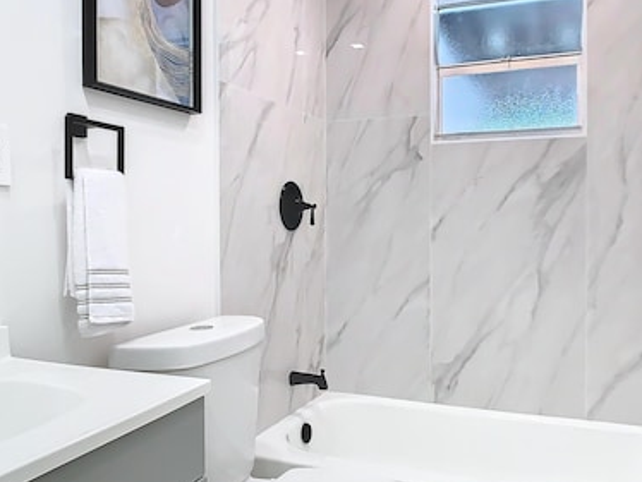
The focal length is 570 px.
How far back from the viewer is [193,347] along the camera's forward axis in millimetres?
1411

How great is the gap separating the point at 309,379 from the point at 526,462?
91 centimetres

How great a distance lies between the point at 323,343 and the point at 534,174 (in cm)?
119

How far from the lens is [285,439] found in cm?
212

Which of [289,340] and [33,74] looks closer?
[33,74]

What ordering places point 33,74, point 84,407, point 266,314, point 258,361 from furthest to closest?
1. point 266,314
2. point 258,361
3. point 33,74
4. point 84,407

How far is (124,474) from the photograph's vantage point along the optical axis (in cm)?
87

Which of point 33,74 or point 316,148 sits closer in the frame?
point 33,74

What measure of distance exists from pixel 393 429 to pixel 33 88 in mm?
1871

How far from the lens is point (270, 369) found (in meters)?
2.22

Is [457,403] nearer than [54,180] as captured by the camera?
No

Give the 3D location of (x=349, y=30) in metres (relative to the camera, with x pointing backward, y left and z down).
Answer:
(-2.57, -0.13, -0.95)

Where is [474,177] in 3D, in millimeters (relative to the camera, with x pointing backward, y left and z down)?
(-2379, -650, -268)

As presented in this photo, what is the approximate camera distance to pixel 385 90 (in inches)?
99.1

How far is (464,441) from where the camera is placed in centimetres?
232

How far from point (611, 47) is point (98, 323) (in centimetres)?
206

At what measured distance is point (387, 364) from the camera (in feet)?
8.36

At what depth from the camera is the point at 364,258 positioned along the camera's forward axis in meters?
2.58

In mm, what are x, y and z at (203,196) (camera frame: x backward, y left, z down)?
(-1846, 370, -143)

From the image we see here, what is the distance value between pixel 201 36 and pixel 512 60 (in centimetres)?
131

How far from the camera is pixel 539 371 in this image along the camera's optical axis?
2287 millimetres

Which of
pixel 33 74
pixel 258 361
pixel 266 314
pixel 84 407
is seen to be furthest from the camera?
pixel 266 314

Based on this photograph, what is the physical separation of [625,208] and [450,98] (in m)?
0.85
